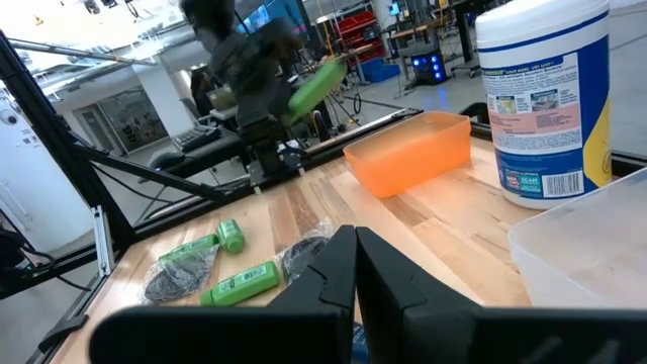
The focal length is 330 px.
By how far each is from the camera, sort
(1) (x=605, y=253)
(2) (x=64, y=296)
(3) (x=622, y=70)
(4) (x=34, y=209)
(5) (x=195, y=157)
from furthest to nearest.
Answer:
(4) (x=34, y=209)
(3) (x=622, y=70)
(5) (x=195, y=157)
(2) (x=64, y=296)
(1) (x=605, y=253)

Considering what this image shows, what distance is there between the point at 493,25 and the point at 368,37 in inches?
191.12

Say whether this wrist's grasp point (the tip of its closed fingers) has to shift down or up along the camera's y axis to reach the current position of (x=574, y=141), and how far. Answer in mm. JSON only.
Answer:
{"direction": "up", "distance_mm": 60}

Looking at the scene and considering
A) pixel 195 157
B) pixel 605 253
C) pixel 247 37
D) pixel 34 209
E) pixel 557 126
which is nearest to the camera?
pixel 605 253

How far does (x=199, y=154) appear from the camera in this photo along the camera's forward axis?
3.685 ft

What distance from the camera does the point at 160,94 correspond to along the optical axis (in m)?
4.631

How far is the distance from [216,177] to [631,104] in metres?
2.782

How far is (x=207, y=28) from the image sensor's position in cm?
44.3

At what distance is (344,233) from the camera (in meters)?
0.097

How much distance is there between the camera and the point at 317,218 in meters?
0.530

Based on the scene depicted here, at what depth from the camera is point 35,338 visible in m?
0.556

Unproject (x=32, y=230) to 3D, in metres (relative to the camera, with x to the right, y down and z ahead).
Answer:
(-3.069, 0.487, 3.433)

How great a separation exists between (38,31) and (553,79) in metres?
5.247

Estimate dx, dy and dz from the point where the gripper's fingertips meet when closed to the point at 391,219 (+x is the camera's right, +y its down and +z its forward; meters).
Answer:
(0.083, 0.031, 0.341)

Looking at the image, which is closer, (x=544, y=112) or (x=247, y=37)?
(x=544, y=112)

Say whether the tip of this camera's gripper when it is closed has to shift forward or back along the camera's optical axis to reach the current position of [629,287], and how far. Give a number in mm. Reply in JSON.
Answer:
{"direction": "forward", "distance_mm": 140}

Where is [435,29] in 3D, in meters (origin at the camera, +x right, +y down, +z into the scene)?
(1.392, -1.923, 4.079)

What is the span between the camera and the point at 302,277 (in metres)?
0.070

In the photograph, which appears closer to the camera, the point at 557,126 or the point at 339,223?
the point at 557,126

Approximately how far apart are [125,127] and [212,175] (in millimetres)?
4235

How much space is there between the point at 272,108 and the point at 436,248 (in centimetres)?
27.4

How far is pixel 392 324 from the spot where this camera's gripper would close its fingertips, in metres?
0.045

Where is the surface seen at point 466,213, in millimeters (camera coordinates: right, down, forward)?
(176, 37, 404)

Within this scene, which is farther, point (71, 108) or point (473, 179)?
point (71, 108)

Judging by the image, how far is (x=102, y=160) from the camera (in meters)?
0.660

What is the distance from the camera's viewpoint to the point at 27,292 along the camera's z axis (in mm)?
743

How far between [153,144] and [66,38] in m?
1.572
